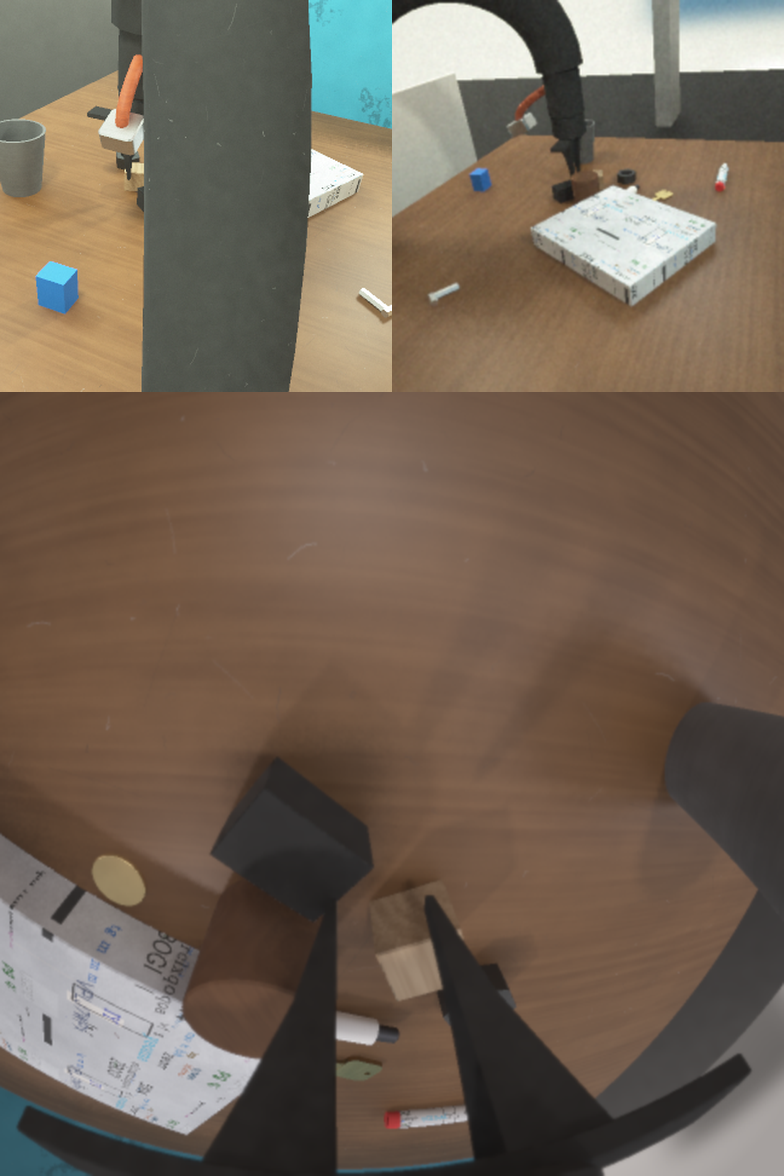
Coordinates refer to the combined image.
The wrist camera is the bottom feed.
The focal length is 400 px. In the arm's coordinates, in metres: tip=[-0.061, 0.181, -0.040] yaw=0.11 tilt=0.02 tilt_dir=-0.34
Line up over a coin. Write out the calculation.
Coin: pixel (120, 879)
Where the gripper would land: (373, 855)
Error right in the image ~ -0.102 m
Error up in the image ~ -0.010 m
Image right, in the arm's axes = (cos(yaw), sin(yaw)) = (cos(0.11), sin(0.11)) = (0.994, 0.110)
Image up, in the arm's axes = (-sin(yaw), cos(yaw)) = (-0.110, 0.994)
Move = error right * image right + error up * image up = -0.102 * (0.994, 0.110) + (-0.010) * (-0.110, 0.994) = (-0.100, -0.021) m
Target = tip + move = (-0.061, 0.181) + (-0.100, -0.021) = (-0.161, 0.160) m
Length of the move = sqrt((-0.100)**2 + (-0.021)**2) = 0.102 m
Lined up to begin with (within 0.02 m)? 0.102 >= 0.02, so no
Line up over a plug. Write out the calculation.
Plug: pixel (362, 1029)
Where the gripper would land: (373, 855)
Error right in the image ~ -0.004 m
Error up in the image ~ -0.095 m
Image right, in the arm's axes = (cos(yaw), sin(yaw)) = (cos(0.11), sin(0.11)) = (0.994, 0.110)
Image up, in the arm's axes = (-sin(yaw), cos(yaw)) = (-0.110, 0.994)
Move = error right * image right + error up * image up = -0.004 * (0.994, 0.110) + (-0.095) * (-0.110, 0.994) = (0.006, -0.095) m
Target = tip + move = (-0.061, 0.181) + (0.006, -0.095) = (-0.055, 0.086) m
Length of the move = sqrt(0.006**2 + (-0.095)**2) = 0.095 m
Lined up to begin with (within 0.02 m)? 0.095 >= 0.02, so no
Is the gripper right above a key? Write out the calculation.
Key: pixel (357, 1067)
Where the gripper would land: (373, 855)
Error right in the image ~ -0.007 m
Error up in the image ~ -0.151 m
Image right, in the arm's axes = (cos(yaw), sin(yaw)) = (cos(0.11), sin(0.11)) = (0.994, 0.110)
Image up, in the arm's axes = (-sin(yaw), cos(yaw)) = (-0.110, 0.994)
Move = error right * image right + error up * image up = -0.007 * (0.994, 0.110) + (-0.151) * (-0.110, 0.994) = (0.010, -0.151) m
Target = tip + move = (-0.061, 0.181) + (0.010, -0.151) = (-0.051, 0.030) m
Length of the move = sqrt(0.010**2 + (-0.151)**2) = 0.151 m
Lined up (within 0.02 m)? 0.151 >= 0.02, so no
